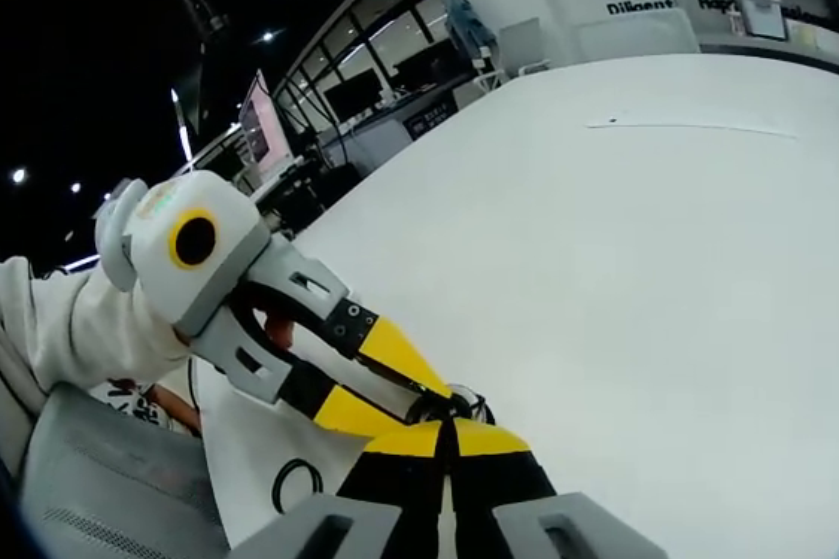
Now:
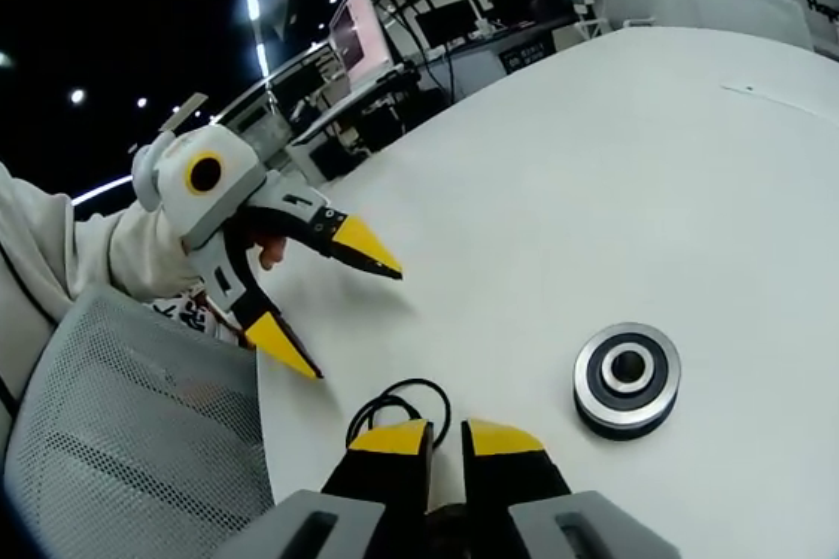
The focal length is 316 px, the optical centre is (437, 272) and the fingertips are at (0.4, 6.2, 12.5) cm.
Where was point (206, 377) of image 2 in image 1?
[167, 464]
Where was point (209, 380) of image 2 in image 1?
[169, 466]
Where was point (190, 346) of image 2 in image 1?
[151, 438]
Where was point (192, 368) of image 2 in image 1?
[155, 457]
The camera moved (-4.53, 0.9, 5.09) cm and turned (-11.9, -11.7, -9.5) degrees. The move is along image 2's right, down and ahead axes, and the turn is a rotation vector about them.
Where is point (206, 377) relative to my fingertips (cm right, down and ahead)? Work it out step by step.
Same point in image 1: (167, 464)
Lens distortion: too large to triangulate
Estimated depth: about 19.7 cm
Right of the camera: about -19.0 cm
Down from the camera: about 8.7 cm
Offset = (right, down, depth) - fingertips = (-19.0, 8.7, 19.7) - (0.4, 6.2, 12.5) = (-19.4, 2.5, 7.2) cm
Is that point where the fingertips would close? no
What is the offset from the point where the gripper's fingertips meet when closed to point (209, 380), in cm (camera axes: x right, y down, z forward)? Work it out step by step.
Same point in image 1: (169, 466)
Lens distortion: too large to triangulate
Estimated depth: about 19.7 cm
Right of the camera: about -18.7 cm
Down from the camera: about 8.9 cm
Offset = (right, down, depth) - fingertips = (-18.7, 8.9, 19.7) - (0.4, 6.2, 12.5) = (-19.1, 2.7, 7.2) cm
Is that point where the fingertips would close? no
